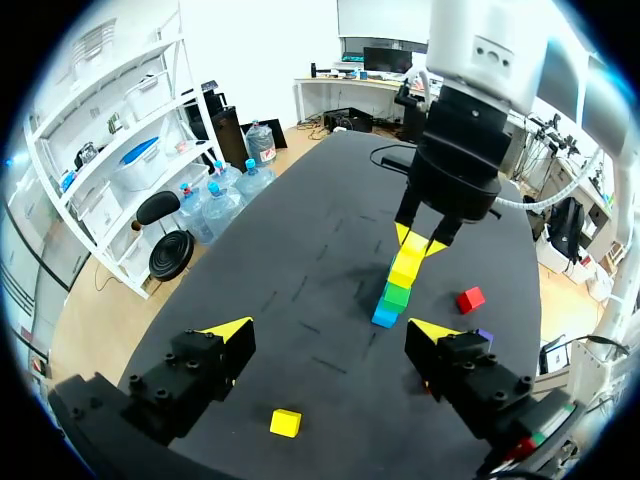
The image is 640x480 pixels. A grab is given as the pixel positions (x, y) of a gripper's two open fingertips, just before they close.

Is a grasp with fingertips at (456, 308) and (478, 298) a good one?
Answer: Yes

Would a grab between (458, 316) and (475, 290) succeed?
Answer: Yes

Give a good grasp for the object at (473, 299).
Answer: [[452, 298], [481, 305]]

